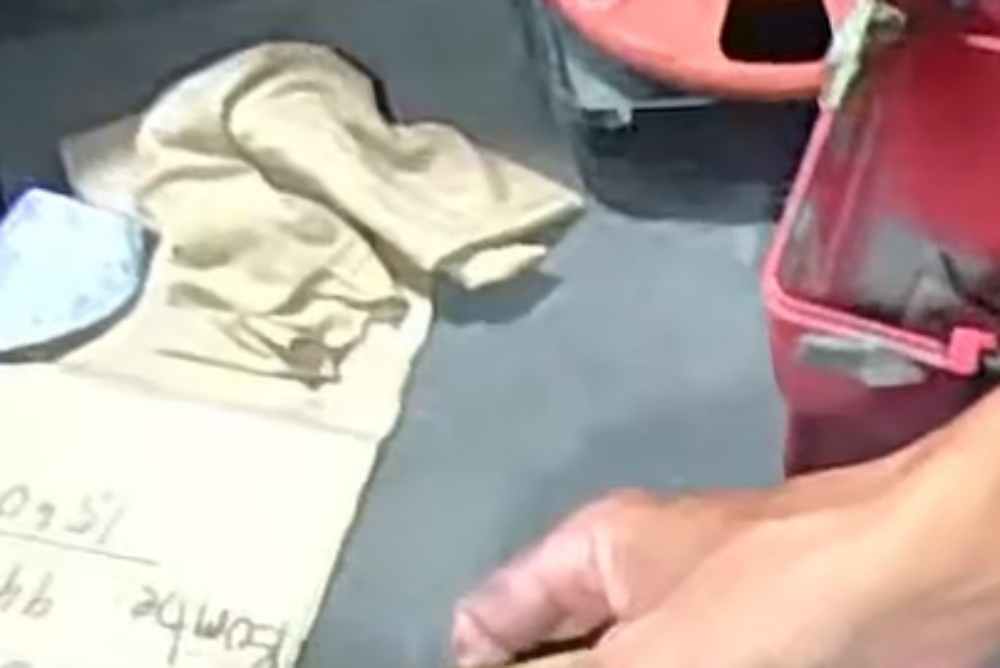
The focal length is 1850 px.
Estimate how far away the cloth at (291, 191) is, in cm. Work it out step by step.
Opposite edges: (76, 191), (577, 194)
True size ≈ 20.2 cm
Size in the image = √((577 - 76)² + (194 - 191)²) = 501 px
Distance from the camera = focal length × true size / size in the image = 1850 × 20.2 / 501 = 74.6 cm
